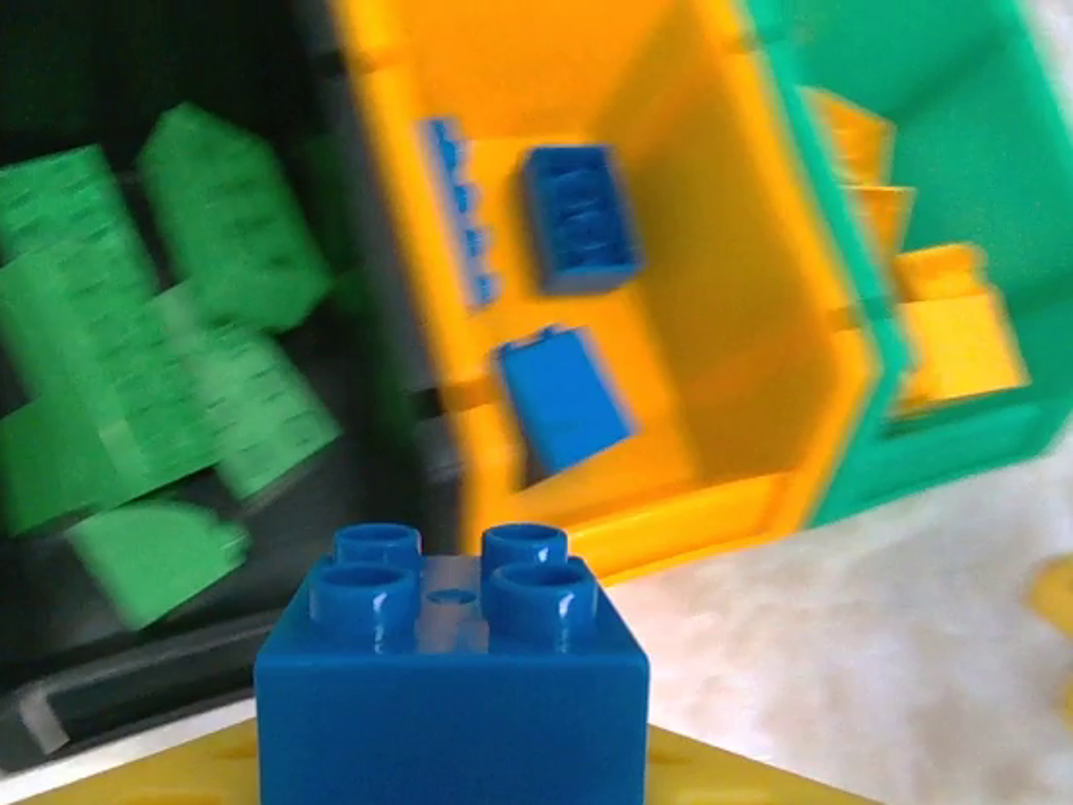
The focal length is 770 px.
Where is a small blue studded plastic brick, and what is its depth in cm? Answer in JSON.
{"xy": [455, 700], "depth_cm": 6.3}
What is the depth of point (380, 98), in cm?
18.7
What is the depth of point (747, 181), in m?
0.228
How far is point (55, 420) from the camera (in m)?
0.192
